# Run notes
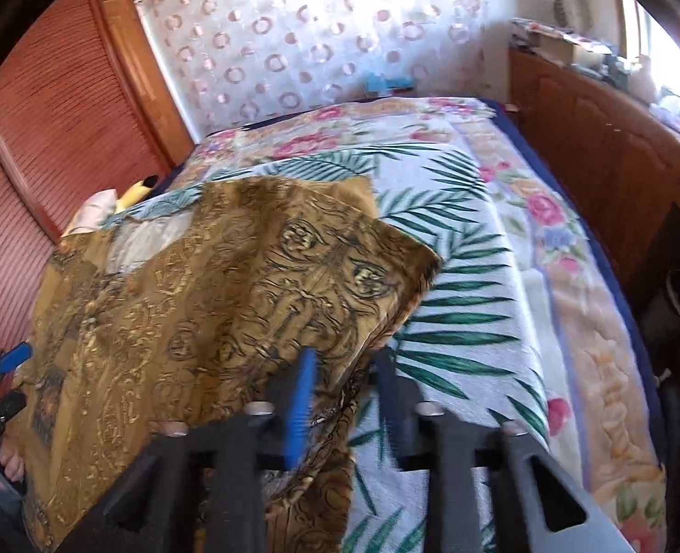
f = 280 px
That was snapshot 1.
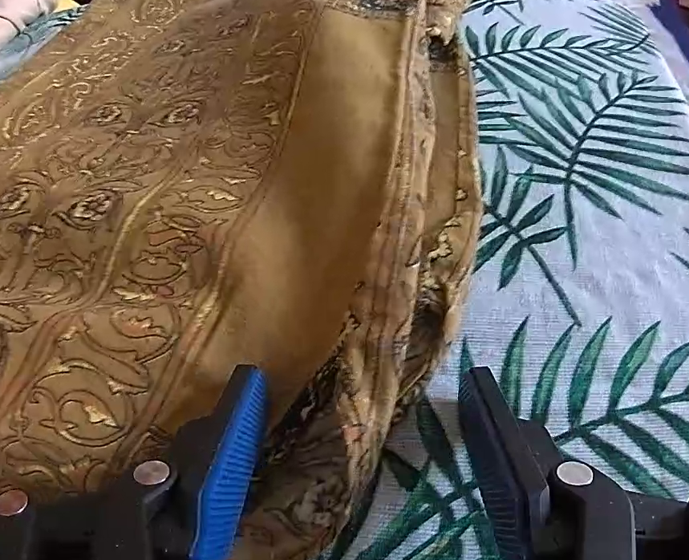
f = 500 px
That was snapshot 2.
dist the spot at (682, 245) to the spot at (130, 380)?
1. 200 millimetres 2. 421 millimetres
1
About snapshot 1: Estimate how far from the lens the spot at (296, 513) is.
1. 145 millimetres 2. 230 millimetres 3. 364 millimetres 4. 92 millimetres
4
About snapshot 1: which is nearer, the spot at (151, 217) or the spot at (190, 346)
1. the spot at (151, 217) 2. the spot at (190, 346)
2
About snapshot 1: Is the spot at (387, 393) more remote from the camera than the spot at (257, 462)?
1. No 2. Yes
2
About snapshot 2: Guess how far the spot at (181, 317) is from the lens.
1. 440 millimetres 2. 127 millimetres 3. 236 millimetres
2
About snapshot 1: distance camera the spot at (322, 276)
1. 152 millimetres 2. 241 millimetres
1
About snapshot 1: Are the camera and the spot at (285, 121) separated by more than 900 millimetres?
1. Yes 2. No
1
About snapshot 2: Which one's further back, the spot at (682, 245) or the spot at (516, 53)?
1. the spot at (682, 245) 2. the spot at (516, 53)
2
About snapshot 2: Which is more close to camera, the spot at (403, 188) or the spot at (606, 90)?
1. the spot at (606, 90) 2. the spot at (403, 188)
2
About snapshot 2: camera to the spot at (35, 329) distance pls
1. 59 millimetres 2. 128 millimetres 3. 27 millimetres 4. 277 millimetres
2
